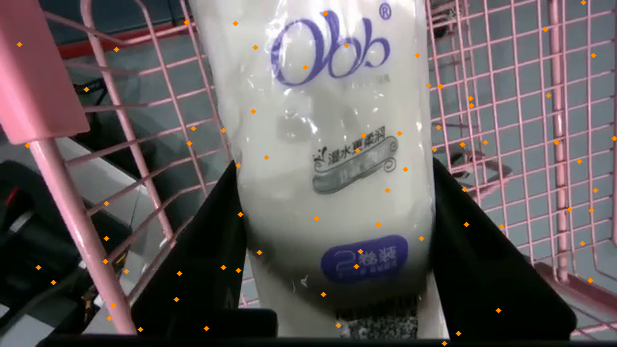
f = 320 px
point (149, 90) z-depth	78.3 cm
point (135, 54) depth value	76.1 cm
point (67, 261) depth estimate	67.1 cm
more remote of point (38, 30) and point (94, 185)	Point (94, 185)
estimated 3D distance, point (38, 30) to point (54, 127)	3.9 cm
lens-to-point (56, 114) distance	12.4 cm
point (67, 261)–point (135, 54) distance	48.8 cm
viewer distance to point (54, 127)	12.1 cm
